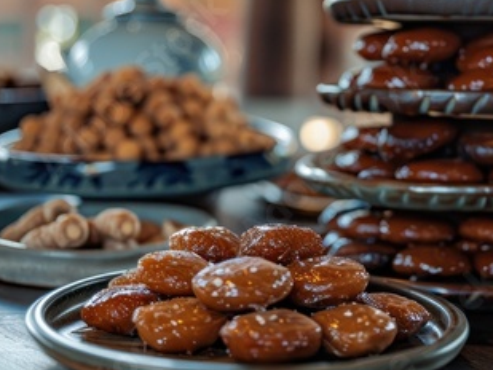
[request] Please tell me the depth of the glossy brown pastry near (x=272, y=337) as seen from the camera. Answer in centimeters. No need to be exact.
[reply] Somewhere near 68 centimeters.
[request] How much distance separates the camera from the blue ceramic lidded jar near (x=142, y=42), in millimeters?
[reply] Roughly 1273 millimeters from the viewpoint.
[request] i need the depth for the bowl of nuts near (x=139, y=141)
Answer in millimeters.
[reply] The bowl of nuts near (x=139, y=141) sits about 1092 millimeters away.
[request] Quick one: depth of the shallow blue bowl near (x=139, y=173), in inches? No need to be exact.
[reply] Approximately 41 inches.
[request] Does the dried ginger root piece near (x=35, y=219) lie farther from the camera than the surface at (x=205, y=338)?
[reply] Yes
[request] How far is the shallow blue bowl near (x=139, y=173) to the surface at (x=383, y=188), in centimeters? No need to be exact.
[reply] It comes to 29 centimeters.
